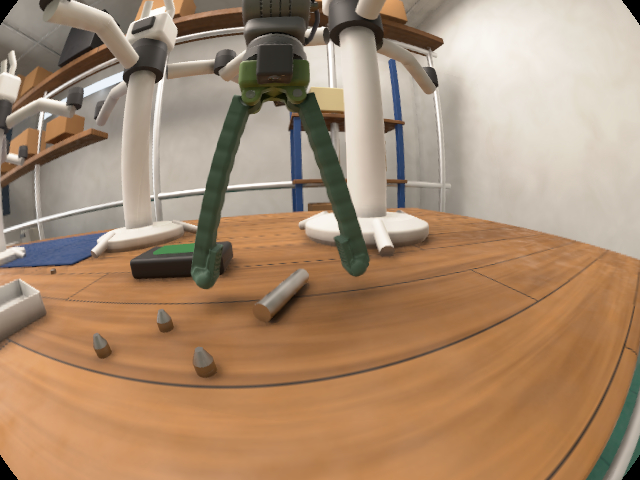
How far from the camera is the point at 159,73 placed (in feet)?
1.680

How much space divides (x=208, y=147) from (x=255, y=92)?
2.800 meters

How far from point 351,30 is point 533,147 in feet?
6.287

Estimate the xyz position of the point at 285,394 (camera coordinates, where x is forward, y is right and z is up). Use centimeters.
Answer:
(11.9, -2.1, -9.4)

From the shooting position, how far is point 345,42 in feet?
1.498

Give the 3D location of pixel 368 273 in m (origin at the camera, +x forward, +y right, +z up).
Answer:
(0.322, 0.069, -0.047)

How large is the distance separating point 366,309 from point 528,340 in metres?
0.163

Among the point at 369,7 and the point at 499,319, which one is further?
the point at 369,7

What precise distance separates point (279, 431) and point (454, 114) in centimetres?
304.4

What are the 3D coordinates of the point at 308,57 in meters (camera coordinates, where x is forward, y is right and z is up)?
(2.430, -0.153, 2.431)

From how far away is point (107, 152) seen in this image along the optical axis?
2.113 meters

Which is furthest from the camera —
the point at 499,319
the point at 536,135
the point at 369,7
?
the point at 536,135

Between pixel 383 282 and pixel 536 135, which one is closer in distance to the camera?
pixel 383 282

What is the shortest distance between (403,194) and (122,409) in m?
1.960

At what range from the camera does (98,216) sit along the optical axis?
2.255 meters

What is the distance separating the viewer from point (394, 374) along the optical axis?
13.2 cm

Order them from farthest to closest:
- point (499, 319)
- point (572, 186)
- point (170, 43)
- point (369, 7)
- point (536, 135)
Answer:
point (536, 135), point (572, 186), point (170, 43), point (369, 7), point (499, 319)

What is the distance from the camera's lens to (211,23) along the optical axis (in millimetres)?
1243

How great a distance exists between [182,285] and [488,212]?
2.536 meters

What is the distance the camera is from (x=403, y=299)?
23.8cm

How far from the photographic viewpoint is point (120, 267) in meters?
0.351

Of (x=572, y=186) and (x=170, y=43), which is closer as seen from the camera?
(x=170, y=43)

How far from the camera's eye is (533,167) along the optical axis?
1305 millimetres
